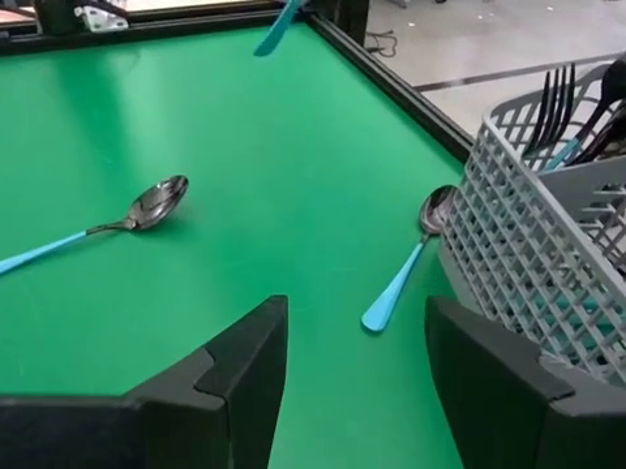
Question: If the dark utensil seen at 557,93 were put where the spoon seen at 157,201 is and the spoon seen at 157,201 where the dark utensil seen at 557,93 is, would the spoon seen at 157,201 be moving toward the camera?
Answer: yes

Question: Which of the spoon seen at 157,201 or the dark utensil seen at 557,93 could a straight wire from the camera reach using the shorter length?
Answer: the dark utensil

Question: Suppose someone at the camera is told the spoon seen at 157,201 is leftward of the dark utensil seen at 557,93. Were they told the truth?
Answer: yes

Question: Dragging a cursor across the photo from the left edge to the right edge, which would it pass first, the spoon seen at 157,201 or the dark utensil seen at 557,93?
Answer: the spoon

